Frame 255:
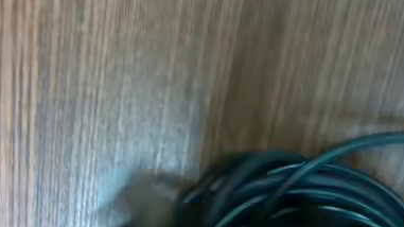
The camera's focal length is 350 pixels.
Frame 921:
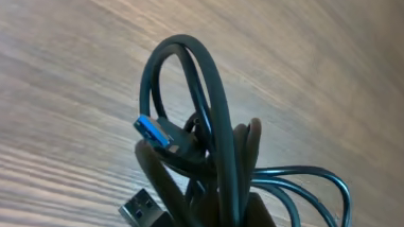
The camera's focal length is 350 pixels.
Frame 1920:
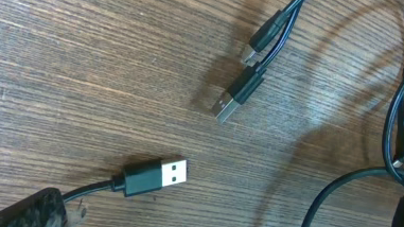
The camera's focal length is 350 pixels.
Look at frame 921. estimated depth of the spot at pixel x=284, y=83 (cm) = 40.7
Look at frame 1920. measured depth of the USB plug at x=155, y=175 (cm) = 16.2
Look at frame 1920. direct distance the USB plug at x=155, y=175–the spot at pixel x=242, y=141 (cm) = 4.7
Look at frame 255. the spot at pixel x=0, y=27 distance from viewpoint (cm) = 12.2
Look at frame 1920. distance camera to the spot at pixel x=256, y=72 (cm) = 16.3
